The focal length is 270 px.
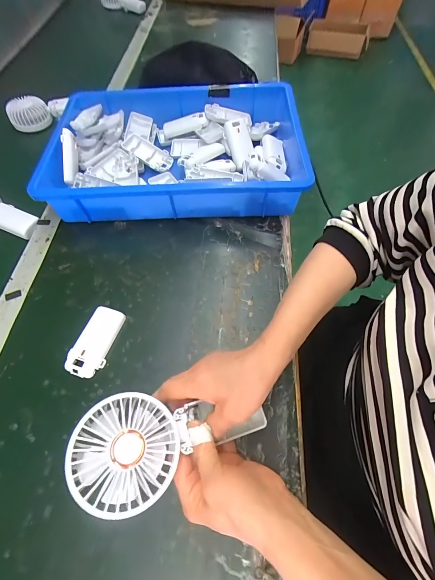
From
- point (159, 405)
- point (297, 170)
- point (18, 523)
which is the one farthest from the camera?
point (297, 170)

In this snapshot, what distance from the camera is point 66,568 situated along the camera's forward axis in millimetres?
263

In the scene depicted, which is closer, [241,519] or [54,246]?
[241,519]

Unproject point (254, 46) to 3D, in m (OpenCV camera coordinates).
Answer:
(0.156, -1.040, 1.162)

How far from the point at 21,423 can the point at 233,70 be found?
0.90 m

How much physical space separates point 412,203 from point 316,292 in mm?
119

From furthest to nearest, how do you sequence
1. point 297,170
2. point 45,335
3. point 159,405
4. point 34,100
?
point 34,100
point 297,170
point 45,335
point 159,405

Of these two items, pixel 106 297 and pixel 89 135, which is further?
pixel 89 135

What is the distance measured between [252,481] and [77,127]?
0.63m

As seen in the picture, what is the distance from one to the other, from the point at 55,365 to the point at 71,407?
0.203ft

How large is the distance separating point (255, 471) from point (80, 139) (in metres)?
0.62

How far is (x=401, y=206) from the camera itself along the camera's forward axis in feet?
0.88

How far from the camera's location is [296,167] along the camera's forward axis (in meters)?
0.49

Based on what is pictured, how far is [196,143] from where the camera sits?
0.54 meters

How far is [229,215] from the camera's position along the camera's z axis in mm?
475

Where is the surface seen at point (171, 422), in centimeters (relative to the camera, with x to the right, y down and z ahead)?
(-4.1, 11.8, 24.2)

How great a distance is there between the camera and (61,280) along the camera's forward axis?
42.8 centimetres

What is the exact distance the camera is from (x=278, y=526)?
203 millimetres

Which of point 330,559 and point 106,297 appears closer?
point 330,559

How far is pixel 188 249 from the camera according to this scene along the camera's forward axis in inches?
17.47

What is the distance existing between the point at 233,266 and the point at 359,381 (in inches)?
9.00

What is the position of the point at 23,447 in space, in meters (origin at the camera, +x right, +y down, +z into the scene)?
(-0.225, 0.182, 0.316)

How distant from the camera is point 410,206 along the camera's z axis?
0.845 ft
